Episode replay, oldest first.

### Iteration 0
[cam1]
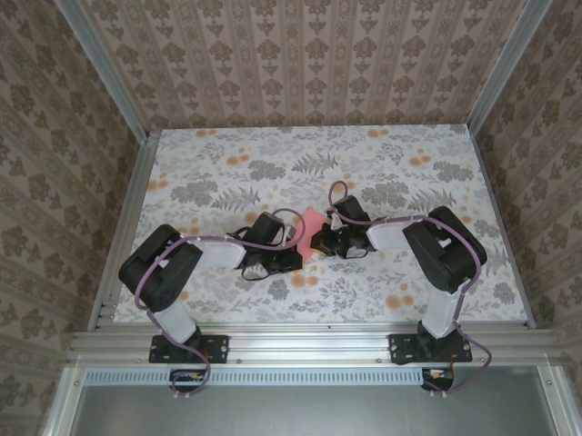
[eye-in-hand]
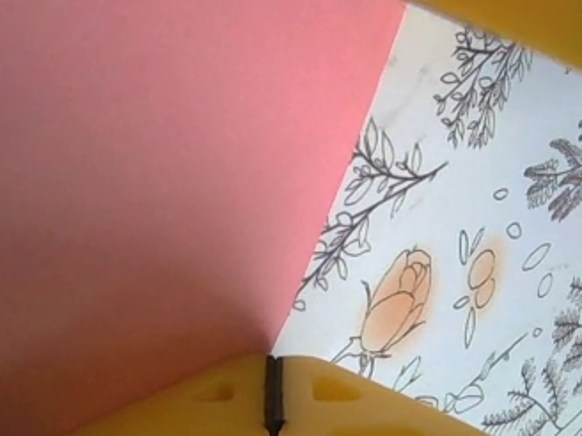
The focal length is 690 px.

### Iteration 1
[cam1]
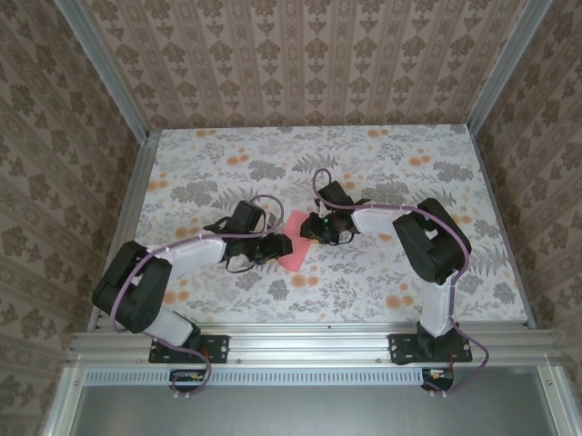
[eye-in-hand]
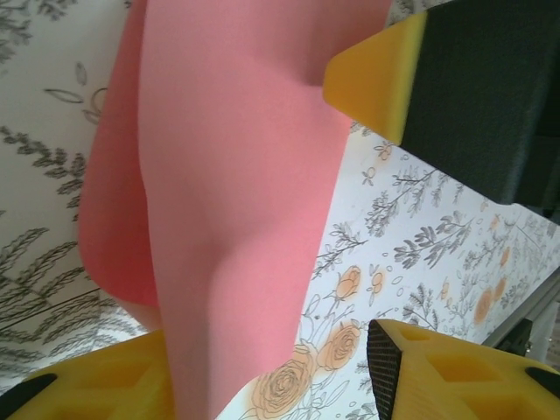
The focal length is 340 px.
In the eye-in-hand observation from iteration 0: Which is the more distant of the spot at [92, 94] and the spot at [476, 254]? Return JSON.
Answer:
{"value": "spot at [476, 254]"}
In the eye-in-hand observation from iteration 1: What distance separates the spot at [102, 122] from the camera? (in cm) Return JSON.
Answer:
{"value_cm": 8.9}
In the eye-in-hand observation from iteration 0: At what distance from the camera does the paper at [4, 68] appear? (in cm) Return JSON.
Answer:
{"value_cm": 5.9}
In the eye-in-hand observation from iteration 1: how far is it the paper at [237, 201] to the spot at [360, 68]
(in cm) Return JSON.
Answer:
{"value_cm": 5.9}
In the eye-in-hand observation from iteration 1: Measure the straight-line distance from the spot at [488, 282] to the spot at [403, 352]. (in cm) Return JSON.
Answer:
{"value_cm": 31.3}
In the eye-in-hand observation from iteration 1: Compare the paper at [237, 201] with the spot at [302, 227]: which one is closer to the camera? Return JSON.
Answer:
{"value": "paper at [237, 201]"}
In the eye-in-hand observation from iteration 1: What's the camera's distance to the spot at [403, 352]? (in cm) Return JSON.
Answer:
{"value_cm": 7.0}
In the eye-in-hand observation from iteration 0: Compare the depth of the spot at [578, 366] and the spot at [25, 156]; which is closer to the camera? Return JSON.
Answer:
{"value": "spot at [25, 156]"}
